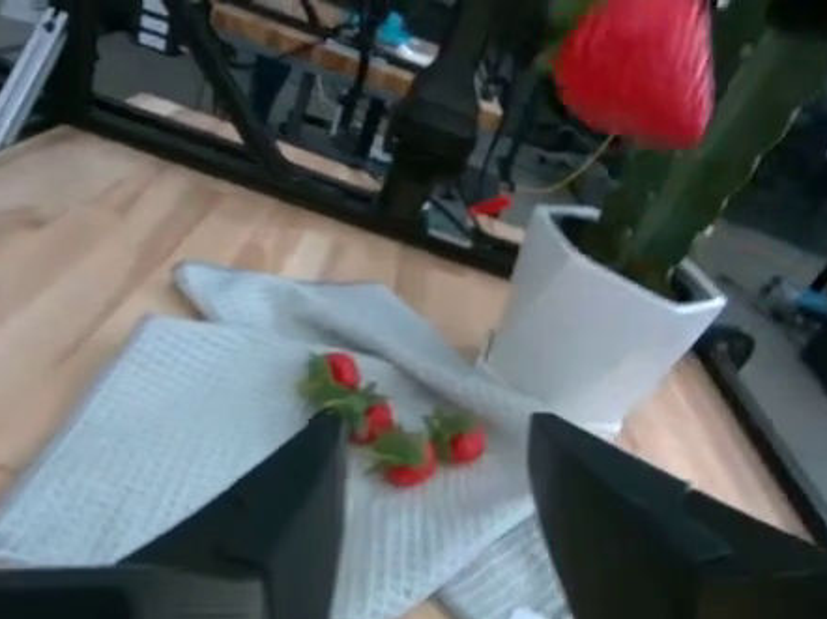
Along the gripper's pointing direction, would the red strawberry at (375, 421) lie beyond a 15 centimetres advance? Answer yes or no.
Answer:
yes
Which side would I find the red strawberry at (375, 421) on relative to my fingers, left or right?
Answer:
left
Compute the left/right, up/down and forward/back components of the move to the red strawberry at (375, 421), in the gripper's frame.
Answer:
left by 2.3 centimetres, down by 12.1 centimetres, forward by 22.9 centimetres
